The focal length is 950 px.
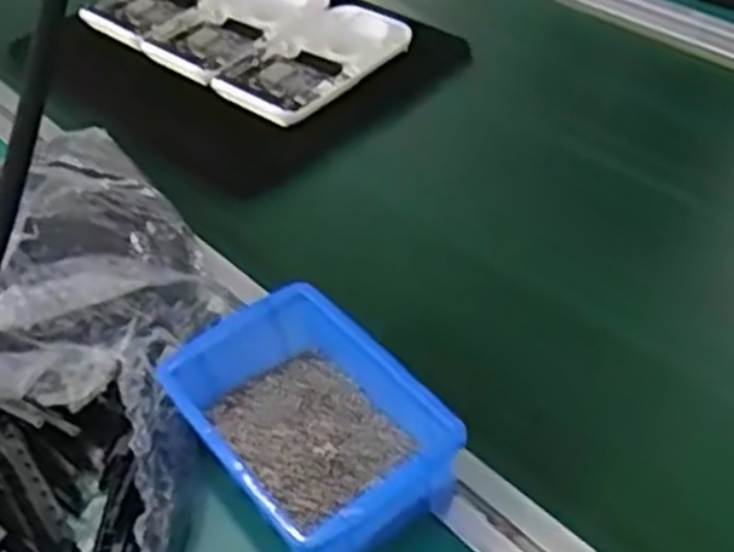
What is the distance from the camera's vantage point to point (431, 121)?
80.0 centimetres

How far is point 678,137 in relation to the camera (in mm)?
846

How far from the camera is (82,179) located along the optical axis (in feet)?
2.068

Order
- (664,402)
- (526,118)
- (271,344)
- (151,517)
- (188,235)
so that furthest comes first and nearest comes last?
(526,118) > (664,402) > (188,235) > (271,344) > (151,517)

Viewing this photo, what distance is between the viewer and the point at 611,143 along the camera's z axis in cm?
85.3

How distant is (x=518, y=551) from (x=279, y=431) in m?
0.137

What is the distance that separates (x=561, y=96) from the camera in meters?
0.839

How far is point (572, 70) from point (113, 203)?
427mm

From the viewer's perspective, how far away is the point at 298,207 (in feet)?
2.261

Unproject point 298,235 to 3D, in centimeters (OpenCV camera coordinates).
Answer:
(-5.0, -2.9, 68.4)

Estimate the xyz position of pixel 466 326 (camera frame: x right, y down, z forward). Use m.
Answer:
(0.077, 0.039, 0.739)

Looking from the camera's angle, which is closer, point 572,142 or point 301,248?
point 301,248

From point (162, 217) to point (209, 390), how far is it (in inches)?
6.38

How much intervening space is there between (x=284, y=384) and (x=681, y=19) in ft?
1.569

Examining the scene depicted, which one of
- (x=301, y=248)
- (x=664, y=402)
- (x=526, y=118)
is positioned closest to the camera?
(x=301, y=248)

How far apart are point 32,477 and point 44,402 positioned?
4.6cm

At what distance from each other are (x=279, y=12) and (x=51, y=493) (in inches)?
19.49

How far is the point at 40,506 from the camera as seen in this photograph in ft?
1.624

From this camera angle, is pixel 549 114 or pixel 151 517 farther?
pixel 549 114

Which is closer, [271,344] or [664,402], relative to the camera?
[271,344]

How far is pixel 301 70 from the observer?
30.37 inches

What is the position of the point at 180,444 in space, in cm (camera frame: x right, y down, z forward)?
(-9.9, 8.9, 49.9)

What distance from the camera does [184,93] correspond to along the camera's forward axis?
0.761 meters
